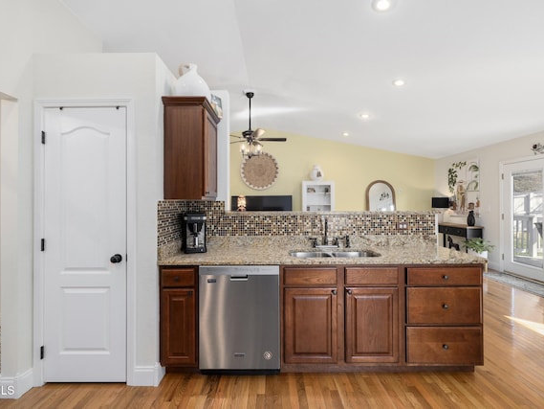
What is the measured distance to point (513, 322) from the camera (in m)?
3.40

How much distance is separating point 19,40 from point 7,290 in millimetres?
1675

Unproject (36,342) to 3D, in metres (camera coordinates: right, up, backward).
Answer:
(-1.65, -0.96, -2.25)

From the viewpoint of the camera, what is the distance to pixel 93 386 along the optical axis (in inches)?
88.6

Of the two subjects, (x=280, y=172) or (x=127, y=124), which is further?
(x=280, y=172)

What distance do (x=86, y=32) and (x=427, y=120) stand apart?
14.9 ft

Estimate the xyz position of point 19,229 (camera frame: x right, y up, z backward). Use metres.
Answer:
(-1.70, -0.17, -2.16)

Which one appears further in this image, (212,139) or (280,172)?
(280,172)

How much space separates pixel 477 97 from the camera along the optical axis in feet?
12.7

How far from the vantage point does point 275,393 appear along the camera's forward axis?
2170mm

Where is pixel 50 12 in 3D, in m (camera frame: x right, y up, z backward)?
(-1.66, 1.43, -2.40)

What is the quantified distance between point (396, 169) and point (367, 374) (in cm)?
609

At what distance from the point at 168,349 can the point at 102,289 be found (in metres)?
0.64

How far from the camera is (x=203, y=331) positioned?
2.34 metres

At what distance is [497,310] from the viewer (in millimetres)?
3753

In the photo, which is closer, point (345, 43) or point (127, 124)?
point (127, 124)

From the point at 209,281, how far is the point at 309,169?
5.56m

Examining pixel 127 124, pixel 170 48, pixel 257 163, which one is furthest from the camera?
pixel 257 163

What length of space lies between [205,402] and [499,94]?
4288 millimetres

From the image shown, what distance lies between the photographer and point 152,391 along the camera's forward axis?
7.23ft

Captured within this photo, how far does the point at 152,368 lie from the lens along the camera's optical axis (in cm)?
228

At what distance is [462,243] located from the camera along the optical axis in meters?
6.84

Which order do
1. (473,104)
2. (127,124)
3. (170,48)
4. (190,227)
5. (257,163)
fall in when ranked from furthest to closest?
1. (257,163)
2. (473,104)
3. (170,48)
4. (190,227)
5. (127,124)
